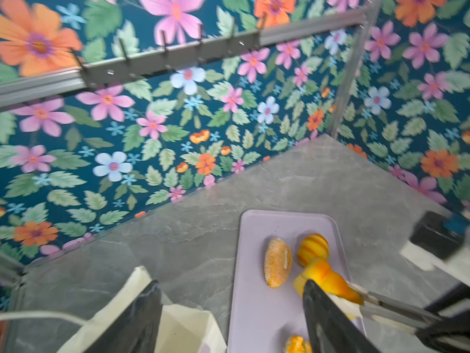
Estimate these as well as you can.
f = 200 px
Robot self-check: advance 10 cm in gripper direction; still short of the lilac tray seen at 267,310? yep
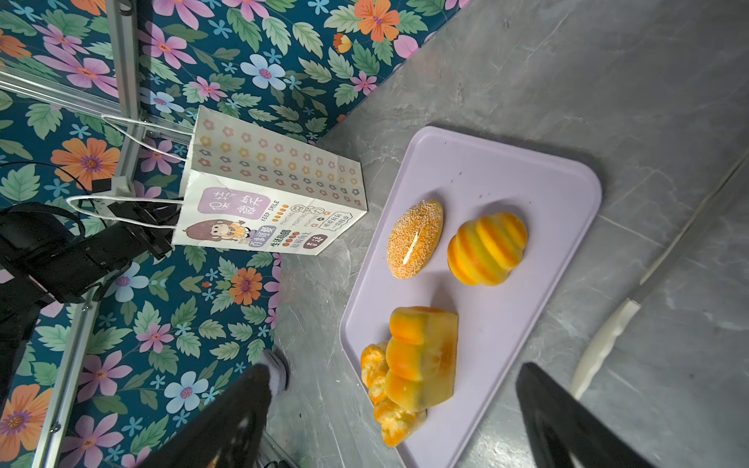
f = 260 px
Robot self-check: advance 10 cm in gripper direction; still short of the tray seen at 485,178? yep
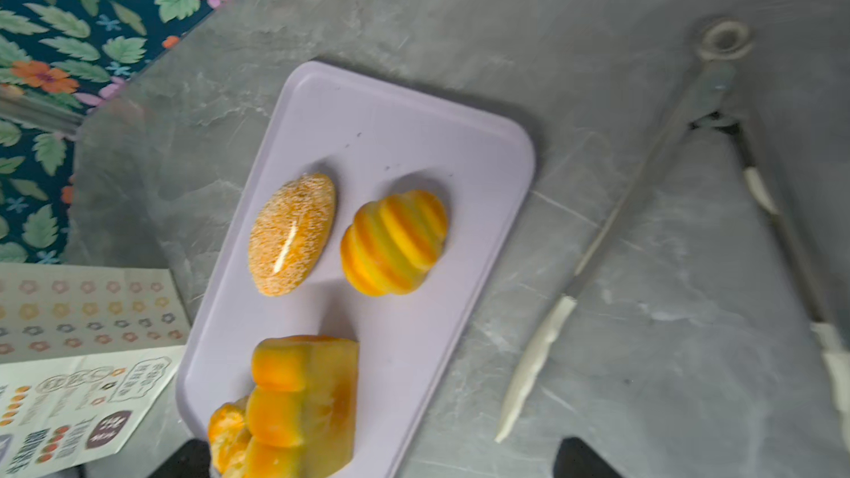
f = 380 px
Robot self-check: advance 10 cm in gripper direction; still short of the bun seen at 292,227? yep
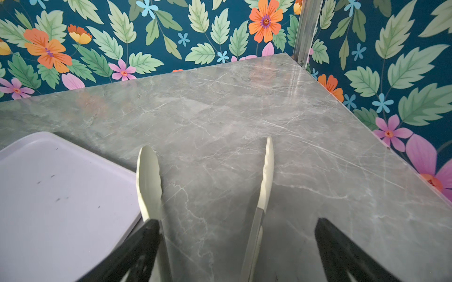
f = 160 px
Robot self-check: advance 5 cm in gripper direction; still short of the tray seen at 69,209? yep
